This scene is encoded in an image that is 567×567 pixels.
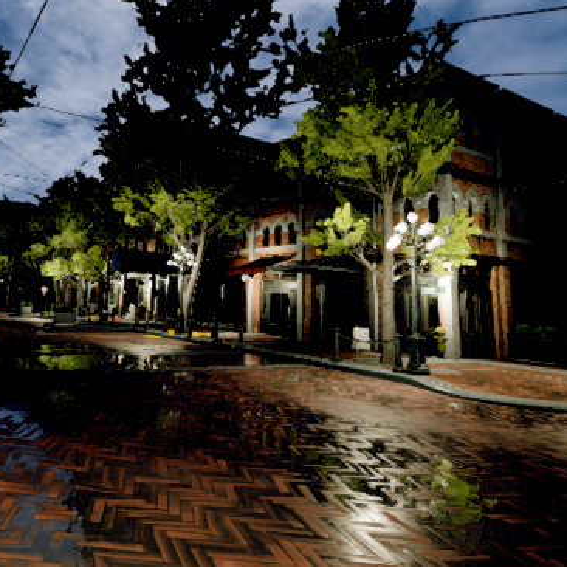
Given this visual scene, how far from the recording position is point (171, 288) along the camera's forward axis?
31.2 m

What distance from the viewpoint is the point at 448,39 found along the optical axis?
13.3 meters

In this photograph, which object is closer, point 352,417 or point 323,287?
point 352,417

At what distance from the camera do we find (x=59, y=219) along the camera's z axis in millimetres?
33779

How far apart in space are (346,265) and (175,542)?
57.6 feet

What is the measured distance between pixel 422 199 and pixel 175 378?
1146 cm

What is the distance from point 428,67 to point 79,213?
1042 inches

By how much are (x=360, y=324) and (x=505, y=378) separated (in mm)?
7745

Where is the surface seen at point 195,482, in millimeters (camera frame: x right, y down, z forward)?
(-788, 1675, 4487)

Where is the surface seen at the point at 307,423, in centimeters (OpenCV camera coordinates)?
(25, 181, 708)

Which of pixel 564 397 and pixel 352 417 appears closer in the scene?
pixel 352 417

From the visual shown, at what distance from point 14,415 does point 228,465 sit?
2.98 metres

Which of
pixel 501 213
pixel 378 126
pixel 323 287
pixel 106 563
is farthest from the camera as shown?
pixel 501 213

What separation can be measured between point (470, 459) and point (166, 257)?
25.3 meters

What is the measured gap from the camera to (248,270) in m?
23.0

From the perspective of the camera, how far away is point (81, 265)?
1118 inches

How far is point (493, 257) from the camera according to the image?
1833cm

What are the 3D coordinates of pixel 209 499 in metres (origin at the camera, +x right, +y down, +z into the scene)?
(-0.62, 1.67, 4.16)

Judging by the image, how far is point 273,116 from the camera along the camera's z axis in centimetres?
2480

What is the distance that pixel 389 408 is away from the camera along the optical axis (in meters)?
8.70

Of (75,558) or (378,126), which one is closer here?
(75,558)

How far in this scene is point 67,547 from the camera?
316 centimetres

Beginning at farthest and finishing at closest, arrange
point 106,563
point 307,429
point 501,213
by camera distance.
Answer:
1. point 501,213
2. point 307,429
3. point 106,563
